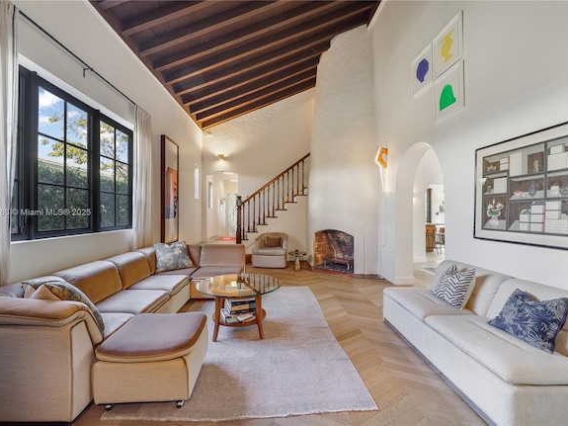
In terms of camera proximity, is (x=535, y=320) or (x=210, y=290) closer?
(x=535, y=320)

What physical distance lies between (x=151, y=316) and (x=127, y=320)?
192mm

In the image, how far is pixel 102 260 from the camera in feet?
9.15

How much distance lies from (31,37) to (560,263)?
4.51m

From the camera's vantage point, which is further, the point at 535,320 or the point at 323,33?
the point at 323,33

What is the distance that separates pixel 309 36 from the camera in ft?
17.7

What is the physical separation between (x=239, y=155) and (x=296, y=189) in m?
1.98

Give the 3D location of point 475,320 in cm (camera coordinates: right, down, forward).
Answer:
(153, 86, 204)

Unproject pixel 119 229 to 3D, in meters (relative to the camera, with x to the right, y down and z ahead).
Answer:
(-2.23, 0.23, 3.37)

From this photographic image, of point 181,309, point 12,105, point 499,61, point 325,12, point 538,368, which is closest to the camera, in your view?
point 538,368

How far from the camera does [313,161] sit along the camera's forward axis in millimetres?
6096

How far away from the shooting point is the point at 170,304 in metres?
2.92

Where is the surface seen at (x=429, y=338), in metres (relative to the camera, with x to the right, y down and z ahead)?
(1.22, 1.05, 2.13)

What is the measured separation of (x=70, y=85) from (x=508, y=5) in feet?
13.5

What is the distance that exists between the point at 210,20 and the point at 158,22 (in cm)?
82

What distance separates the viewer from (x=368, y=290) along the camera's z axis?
171 inches

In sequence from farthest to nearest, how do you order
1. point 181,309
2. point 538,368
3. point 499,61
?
1. point 181,309
2. point 499,61
3. point 538,368

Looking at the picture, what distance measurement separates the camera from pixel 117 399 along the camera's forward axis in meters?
1.60

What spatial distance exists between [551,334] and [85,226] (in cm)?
414

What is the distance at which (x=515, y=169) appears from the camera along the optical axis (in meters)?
2.19

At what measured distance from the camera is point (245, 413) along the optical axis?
1630 millimetres

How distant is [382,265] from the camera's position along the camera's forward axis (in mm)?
4958

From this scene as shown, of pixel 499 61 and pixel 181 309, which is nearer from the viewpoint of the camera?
pixel 499 61
